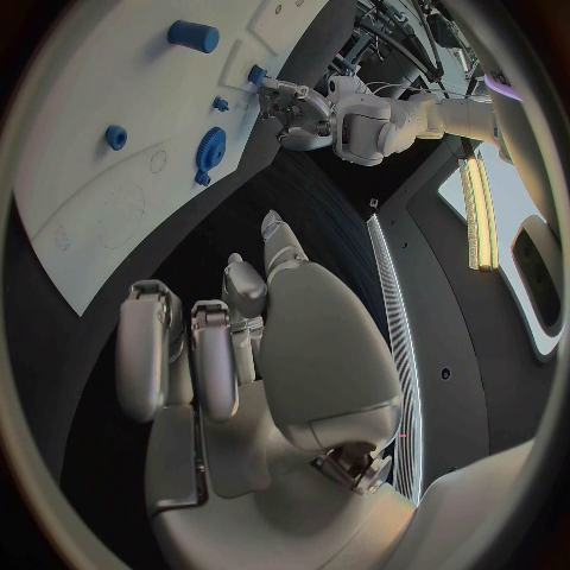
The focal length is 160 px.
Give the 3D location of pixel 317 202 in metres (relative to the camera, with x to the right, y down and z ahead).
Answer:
(0.395, -0.691, 1.579)

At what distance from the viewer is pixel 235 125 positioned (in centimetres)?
23.0

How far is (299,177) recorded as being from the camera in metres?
1.60

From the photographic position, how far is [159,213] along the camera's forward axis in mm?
185

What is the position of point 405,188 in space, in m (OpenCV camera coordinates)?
(2.064, -1.268, 1.979)

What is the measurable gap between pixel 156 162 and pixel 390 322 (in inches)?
76.99

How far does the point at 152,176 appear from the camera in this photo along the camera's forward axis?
0.438ft

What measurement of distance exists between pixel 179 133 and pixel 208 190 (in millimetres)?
192

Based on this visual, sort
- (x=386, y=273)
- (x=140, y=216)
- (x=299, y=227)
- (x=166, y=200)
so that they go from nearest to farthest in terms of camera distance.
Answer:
(x=140, y=216) → (x=166, y=200) → (x=299, y=227) → (x=386, y=273)

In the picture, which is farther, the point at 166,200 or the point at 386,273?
the point at 386,273

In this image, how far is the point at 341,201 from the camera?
2.17 m

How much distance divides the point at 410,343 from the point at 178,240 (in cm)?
181.6

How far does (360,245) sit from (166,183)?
210.6 cm

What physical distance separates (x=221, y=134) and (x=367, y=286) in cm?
167.0

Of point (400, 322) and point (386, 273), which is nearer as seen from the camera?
point (400, 322)

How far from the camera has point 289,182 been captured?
1381mm

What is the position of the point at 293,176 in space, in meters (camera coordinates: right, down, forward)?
(0.143, -0.896, 1.515)

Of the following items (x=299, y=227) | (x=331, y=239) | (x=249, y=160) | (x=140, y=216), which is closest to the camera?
(x=140, y=216)

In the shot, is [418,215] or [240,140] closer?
[240,140]

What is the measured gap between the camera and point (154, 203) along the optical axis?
0.16m

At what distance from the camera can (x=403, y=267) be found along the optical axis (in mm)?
1616

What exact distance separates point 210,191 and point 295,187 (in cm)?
126.1

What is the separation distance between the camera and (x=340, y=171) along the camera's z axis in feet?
7.23
